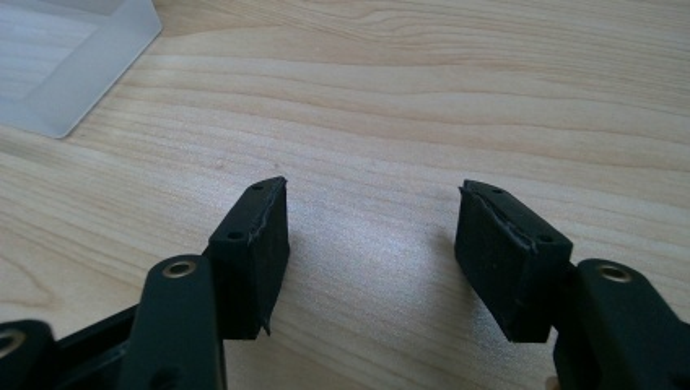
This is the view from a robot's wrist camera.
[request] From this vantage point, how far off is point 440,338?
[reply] Roughly 9.6 centimeters.
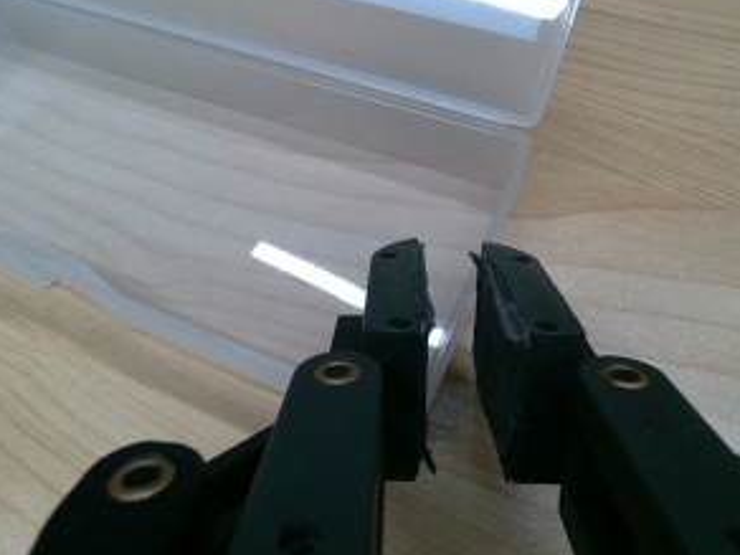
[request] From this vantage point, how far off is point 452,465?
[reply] Roughly 10.8 centimeters.
